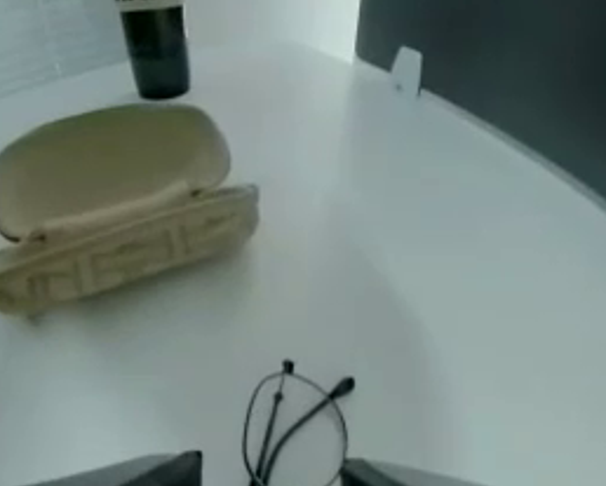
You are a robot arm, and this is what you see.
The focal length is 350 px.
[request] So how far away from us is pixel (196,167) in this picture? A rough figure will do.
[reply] It's about 0.25 m away.
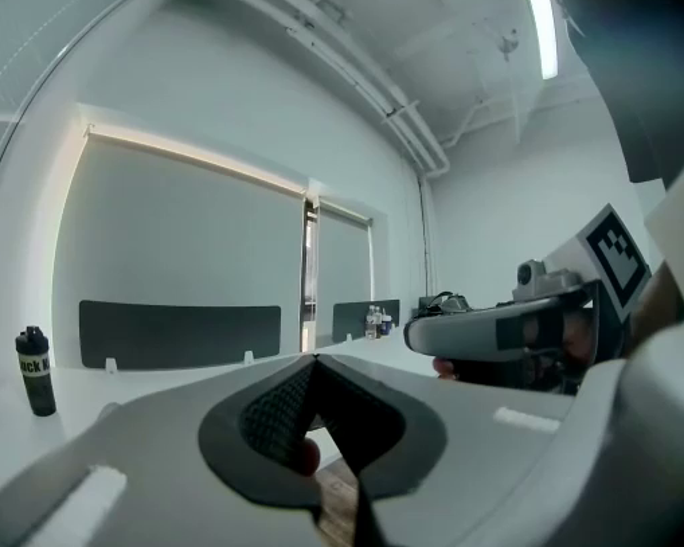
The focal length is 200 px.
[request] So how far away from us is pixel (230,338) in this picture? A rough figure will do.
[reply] It's about 0.75 m away.
